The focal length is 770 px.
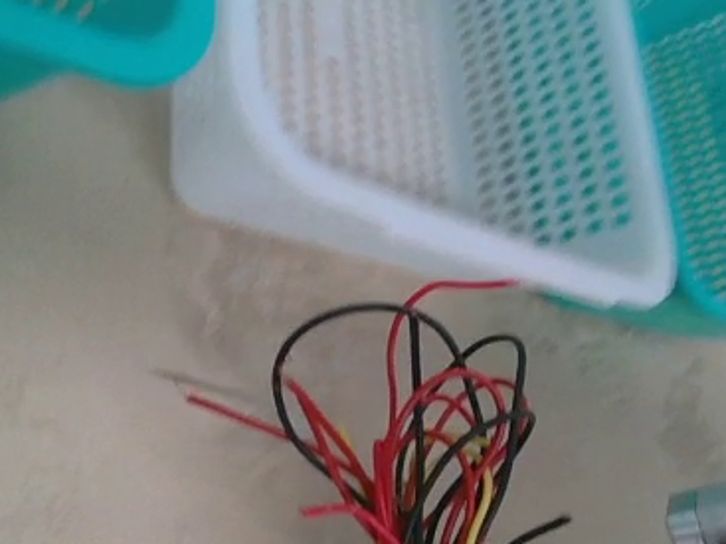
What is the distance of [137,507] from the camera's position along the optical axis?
0.273 m

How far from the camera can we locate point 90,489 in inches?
10.35

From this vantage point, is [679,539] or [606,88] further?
[606,88]

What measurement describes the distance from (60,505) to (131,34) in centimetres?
15.7

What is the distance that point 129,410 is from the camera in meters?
0.283

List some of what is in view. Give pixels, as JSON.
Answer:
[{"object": "cables", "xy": [418, 493]}]

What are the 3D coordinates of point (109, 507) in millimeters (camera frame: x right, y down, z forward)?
(-91, 84, 266)

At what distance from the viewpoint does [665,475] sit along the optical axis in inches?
21.43

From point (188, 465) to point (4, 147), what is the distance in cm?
13.9

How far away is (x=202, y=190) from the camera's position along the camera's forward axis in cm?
30.1

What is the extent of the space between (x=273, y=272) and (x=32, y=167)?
0.379ft

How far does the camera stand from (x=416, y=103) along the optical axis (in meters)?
0.459

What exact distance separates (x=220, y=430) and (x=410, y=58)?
263 mm

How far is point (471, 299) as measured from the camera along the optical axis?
450 mm

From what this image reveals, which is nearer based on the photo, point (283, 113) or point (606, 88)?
point (283, 113)

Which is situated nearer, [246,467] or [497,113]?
[246,467]

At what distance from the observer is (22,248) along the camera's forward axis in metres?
0.272

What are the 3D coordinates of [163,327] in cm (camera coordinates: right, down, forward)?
(-8.0, 2.2, 30.4)
